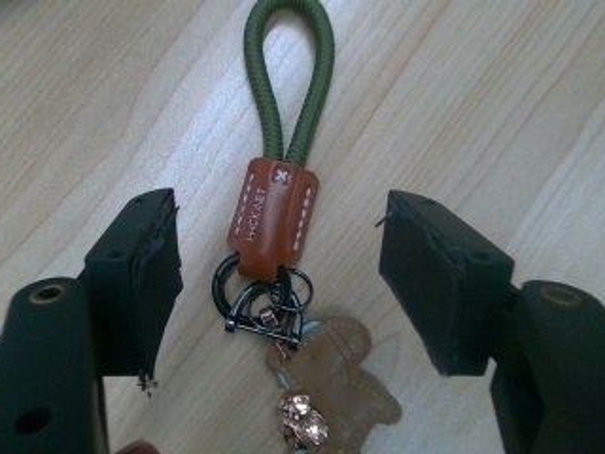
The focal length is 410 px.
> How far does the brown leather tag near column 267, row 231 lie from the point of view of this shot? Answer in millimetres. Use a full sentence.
The brown leather tag near column 267, row 231 sits 137mm from the camera.
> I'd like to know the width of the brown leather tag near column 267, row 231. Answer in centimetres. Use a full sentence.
The true width of the brown leather tag near column 267, row 231 is 2.5cm.
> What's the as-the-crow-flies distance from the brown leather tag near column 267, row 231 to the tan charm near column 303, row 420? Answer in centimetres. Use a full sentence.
A straight line from the brown leather tag near column 267, row 231 to the tan charm near column 303, row 420 would be 6.7cm long.
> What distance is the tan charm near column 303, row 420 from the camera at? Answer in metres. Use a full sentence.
Looking through the camera, the tan charm near column 303, row 420 is about 0.141m away.
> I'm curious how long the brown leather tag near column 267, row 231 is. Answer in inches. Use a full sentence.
The longest measurement of the brown leather tag near column 267, row 231 is around 1.6in.
